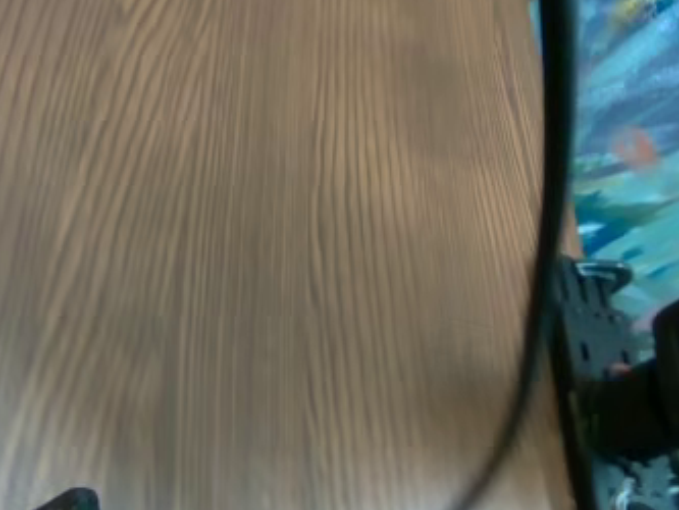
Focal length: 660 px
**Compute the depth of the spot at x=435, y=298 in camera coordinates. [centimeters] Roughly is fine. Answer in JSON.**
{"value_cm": 51}

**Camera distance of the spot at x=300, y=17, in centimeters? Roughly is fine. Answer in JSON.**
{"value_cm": 62}

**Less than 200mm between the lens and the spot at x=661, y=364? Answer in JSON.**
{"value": false}

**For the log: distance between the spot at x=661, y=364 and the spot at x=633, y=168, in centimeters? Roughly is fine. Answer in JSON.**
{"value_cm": 80}

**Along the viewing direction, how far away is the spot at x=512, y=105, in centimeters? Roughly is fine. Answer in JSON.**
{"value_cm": 68}

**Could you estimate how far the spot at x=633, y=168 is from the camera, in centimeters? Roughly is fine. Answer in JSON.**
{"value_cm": 111}

